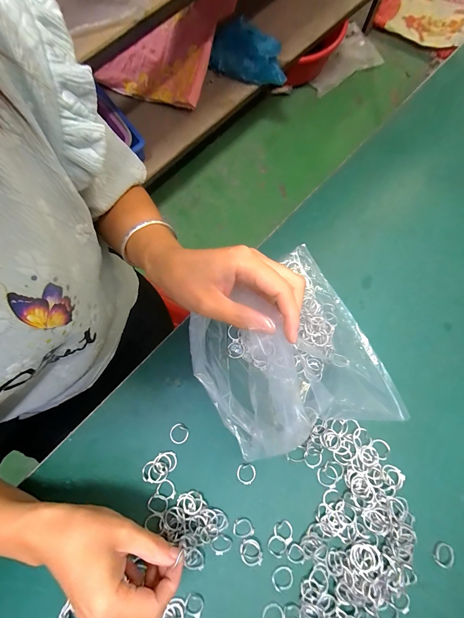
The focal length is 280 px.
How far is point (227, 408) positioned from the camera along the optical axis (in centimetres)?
29.1

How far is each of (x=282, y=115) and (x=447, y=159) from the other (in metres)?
1.01

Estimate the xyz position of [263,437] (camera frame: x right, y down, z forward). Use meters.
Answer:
(0.031, 0.130, 0.278)

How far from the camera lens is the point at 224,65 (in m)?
0.96

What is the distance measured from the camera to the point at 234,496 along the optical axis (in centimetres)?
30.1

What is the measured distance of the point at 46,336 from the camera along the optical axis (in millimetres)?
227

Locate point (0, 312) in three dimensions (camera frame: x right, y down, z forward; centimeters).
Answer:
(-16.3, 0.3, 19.3)

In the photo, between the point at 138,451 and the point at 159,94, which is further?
the point at 159,94

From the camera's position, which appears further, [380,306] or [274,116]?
[274,116]

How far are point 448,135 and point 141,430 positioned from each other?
55.5 cm

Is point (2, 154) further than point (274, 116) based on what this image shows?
No

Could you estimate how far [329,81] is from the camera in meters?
1.17

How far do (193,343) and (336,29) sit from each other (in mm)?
1287

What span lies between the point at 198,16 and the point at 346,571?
142.4 centimetres

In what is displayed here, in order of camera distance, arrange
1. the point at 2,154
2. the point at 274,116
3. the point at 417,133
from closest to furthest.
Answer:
the point at 2,154, the point at 417,133, the point at 274,116

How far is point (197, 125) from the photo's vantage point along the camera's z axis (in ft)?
3.32

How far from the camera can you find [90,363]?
0.35m

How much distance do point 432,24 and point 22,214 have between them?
1717mm

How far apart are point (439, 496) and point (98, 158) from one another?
486 mm

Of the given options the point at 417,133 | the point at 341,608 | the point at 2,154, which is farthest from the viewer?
the point at 417,133

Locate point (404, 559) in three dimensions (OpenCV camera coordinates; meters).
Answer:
(0.182, 0.264, 0.289)

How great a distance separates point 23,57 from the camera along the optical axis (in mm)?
172

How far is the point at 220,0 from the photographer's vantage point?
37.77 inches
